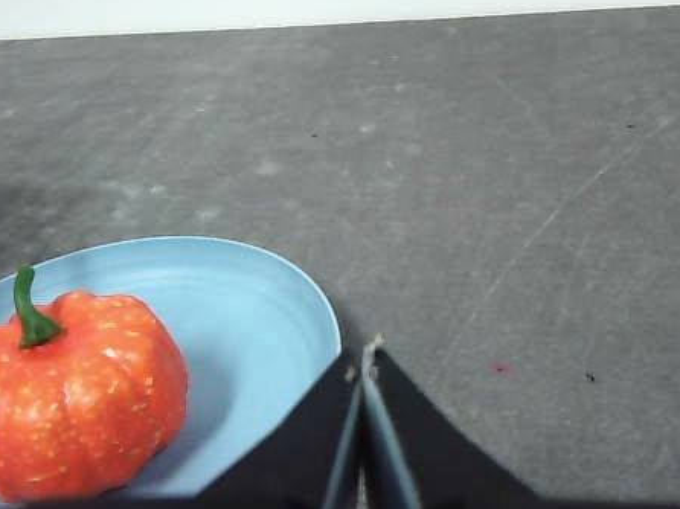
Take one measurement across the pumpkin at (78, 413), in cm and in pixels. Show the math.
Physical span ≈ 5.7 cm
Opposite edges: (47, 341), (111, 488)
Apparent span = √((111 − 47)² + (488 − 341)²) = 160 px
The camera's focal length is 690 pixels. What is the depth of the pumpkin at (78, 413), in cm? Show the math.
Depth = focal length × physical span / apparent span = 690 × 5.7 / 160 = 24.6 cm
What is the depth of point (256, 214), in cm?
42.3
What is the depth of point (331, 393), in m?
0.106
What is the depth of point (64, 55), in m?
0.735
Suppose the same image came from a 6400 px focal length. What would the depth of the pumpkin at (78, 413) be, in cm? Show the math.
Depth = focal length × physical span / apparent span = 6400 × 5.7 / 160 = 228.0 cm
